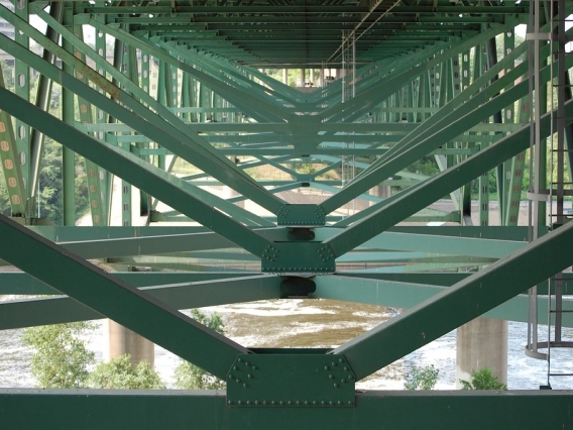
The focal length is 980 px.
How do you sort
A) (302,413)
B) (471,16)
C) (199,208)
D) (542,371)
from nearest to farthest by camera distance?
(302,413) → (199,208) → (471,16) → (542,371)

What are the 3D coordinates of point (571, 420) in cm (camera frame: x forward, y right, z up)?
(446, 130, -93)

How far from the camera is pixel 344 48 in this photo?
2370 cm

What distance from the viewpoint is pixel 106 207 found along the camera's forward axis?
18007 mm

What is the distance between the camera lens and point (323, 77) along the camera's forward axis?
160 ft

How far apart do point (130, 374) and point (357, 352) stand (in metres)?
21.5

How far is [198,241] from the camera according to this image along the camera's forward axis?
415 inches

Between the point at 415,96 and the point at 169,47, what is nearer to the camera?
the point at 169,47

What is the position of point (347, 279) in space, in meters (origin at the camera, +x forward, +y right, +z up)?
(8.36, 0.52, -0.54)

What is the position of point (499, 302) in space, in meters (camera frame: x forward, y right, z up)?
(4.49, 0.97, -0.40)

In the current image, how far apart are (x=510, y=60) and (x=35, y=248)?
1101cm

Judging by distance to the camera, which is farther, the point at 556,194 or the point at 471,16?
the point at 471,16

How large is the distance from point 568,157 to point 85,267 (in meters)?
12.5

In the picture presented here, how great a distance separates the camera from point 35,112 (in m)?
6.91

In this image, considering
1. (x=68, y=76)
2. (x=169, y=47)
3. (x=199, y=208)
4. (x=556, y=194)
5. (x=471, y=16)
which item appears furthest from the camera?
(x=169, y=47)

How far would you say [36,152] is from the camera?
14.0 m

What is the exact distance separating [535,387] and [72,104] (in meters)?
24.0

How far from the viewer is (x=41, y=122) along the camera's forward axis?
7.00 metres

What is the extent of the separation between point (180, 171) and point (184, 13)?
5974cm

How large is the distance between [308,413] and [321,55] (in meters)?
26.2

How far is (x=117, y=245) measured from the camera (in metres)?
9.81

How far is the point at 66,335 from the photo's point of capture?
92.0ft

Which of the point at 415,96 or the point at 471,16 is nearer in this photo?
the point at 471,16
